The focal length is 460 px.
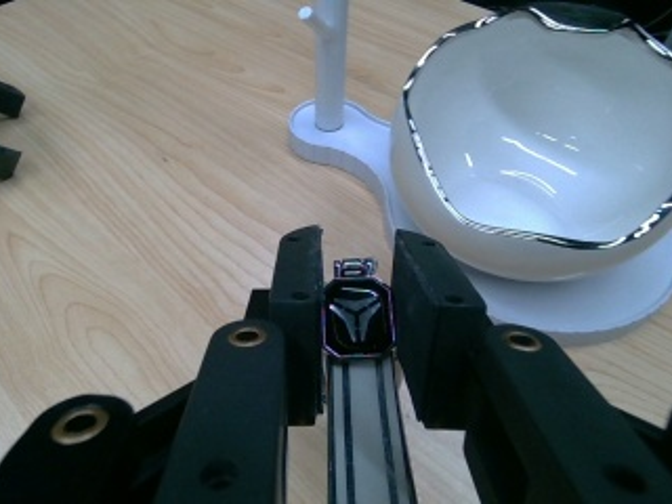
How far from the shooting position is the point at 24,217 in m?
0.286

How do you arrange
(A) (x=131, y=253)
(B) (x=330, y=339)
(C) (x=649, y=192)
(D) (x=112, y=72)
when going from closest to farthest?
1. (B) (x=330, y=339)
2. (C) (x=649, y=192)
3. (A) (x=131, y=253)
4. (D) (x=112, y=72)

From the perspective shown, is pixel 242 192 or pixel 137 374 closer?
pixel 137 374

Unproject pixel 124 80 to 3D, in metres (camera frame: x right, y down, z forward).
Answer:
(-0.181, -0.147, 0.382)

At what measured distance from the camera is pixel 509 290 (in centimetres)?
23.8

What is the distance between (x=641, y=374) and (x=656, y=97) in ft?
0.436

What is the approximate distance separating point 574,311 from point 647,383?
0.152 feet

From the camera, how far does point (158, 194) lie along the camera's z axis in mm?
299

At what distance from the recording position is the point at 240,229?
0.280m

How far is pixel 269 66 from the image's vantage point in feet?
1.298

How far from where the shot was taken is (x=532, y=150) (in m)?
0.266

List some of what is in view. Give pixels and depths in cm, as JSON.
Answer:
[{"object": "flat white stand", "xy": [599, 301], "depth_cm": 23.5}, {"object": "round white bowl", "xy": [555, 137], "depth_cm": 26.3}, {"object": "thin white post", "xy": [332, 64], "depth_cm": 28.3}]

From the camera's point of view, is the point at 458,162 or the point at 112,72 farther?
the point at 112,72

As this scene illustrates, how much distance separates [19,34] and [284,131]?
31.1cm

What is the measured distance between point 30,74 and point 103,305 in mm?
272

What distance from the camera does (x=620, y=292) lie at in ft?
0.781

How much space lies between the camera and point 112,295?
0.822ft

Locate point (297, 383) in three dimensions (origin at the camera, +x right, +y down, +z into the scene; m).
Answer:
(-0.007, 0.023, 0.081)
